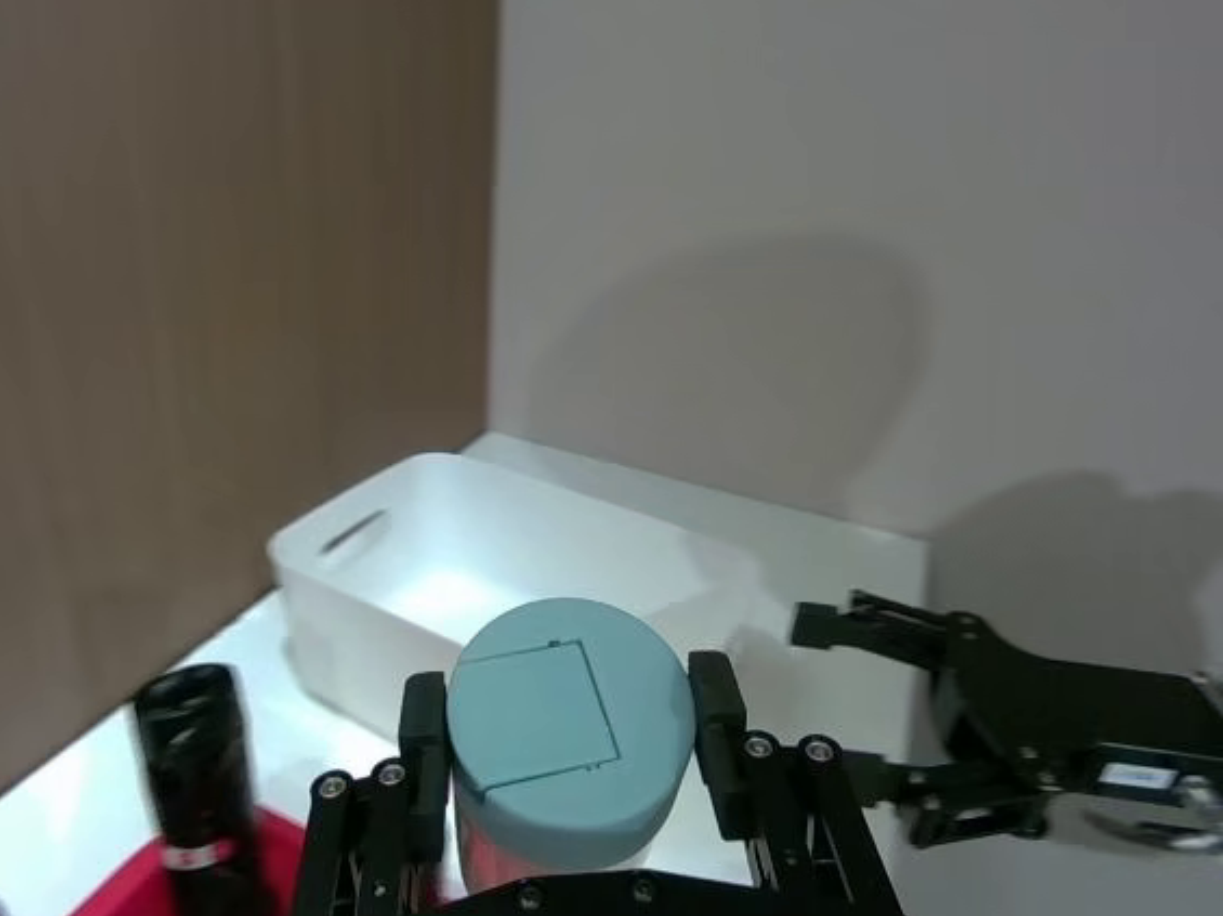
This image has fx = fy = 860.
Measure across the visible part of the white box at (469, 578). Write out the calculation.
True size ≈ 27.5 cm
Edge pixels: (288, 627), (671, 525)
Apparent size = √((671 − 288)² + (627 − 525)²) = 396 px
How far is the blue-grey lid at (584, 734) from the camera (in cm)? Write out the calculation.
True size ≈ 4.9 cm
Edge pixels: (451, 734), (693, 734)
Apparent size = 693 − 451 = 242 px
Depth = focal length × true size / apparent size = 860 × 4.9 / 242 = 17.4 cm
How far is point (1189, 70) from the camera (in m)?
0.614
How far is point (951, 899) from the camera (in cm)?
95.3
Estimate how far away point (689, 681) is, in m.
0.179
